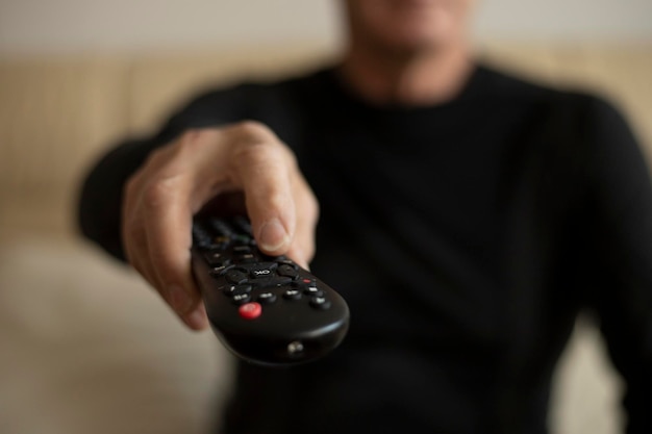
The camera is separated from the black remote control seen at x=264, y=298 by 33.1 centimetres.
